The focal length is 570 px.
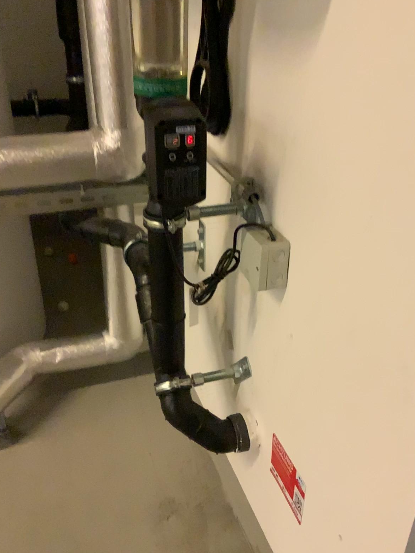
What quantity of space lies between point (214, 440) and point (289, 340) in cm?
31

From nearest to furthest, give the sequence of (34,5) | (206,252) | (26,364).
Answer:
(206,252), (26,364), (34,5)

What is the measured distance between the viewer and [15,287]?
1.70 metres

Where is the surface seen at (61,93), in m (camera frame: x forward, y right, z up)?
(2.39, -0.62, 0.77)

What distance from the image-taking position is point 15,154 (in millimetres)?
1138

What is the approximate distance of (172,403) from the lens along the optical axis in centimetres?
109

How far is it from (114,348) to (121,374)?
0.19 m

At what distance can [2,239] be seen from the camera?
159 cm

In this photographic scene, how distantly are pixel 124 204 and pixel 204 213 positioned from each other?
38 cm

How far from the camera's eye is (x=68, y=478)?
1.47 meters

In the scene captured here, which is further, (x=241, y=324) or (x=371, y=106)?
(x=241, y=324)

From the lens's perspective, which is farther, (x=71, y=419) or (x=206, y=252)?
(x=71, y=419)

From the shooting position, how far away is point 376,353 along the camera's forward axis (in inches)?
26.4

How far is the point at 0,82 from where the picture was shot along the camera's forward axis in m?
1.56

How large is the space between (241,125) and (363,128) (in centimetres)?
38

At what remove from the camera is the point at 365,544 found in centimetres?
76

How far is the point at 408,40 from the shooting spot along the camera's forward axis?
527mm

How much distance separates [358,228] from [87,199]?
0.84 m

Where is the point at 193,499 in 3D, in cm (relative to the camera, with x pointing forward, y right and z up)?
(140, -3, -55)

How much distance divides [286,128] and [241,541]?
96 cm

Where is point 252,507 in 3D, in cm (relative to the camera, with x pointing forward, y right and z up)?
(123, 10, -50)

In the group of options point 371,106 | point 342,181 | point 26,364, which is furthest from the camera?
point 26,364
